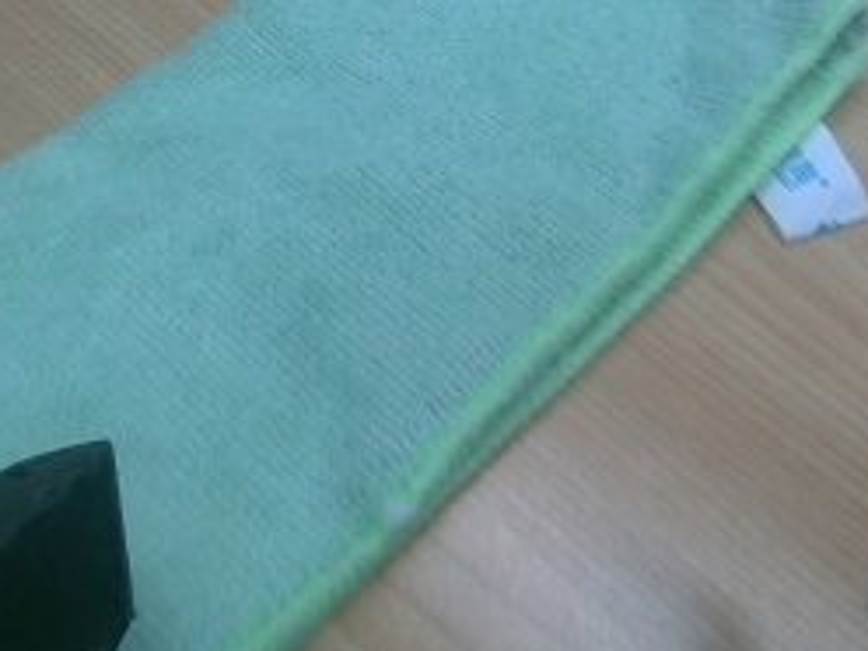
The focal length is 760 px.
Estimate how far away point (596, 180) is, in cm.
15.8
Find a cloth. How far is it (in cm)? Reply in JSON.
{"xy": [285, 281], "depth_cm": 14.9}
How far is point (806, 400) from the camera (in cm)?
14.0
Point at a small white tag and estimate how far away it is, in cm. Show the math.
Position in the image: (813, 197)
Opposite edges: (789, 156), (832, 228)
Apparent size = √((832 - 789)² + (228 - 156)²) = 84 px
True size ≈ 1.8 cm
Depth = focal length × true size / apparent size = 760 × 1.8 / 84 = 16.3 cm
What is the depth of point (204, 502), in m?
0.132
